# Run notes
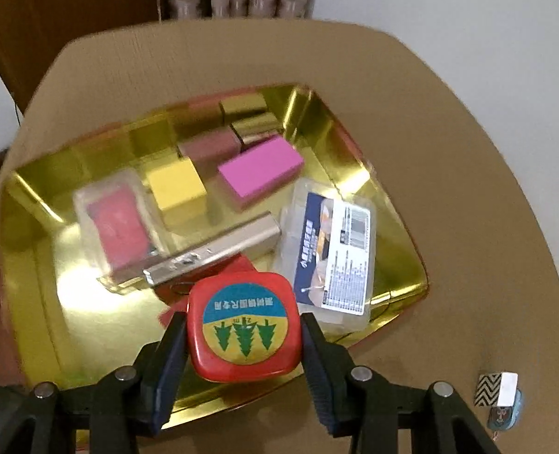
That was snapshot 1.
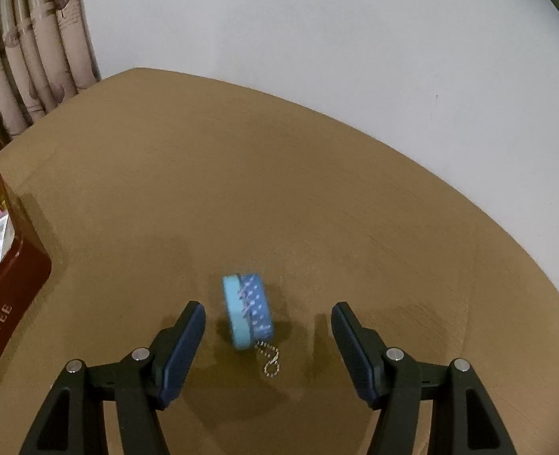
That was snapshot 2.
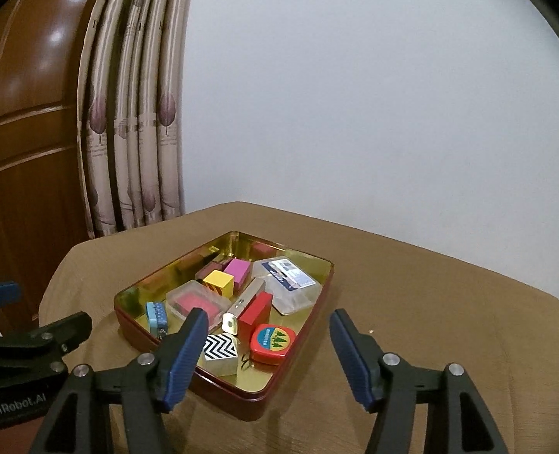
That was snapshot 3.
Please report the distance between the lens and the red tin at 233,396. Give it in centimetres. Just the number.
14.6

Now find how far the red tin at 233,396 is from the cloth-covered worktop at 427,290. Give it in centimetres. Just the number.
34.8

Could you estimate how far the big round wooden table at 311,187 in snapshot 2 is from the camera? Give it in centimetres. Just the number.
22.4

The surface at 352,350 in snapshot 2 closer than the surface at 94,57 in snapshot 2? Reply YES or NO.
YES

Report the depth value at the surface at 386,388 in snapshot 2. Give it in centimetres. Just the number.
6.2

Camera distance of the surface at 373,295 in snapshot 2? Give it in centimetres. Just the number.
16.3

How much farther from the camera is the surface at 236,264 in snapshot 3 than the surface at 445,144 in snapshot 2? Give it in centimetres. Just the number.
14.7

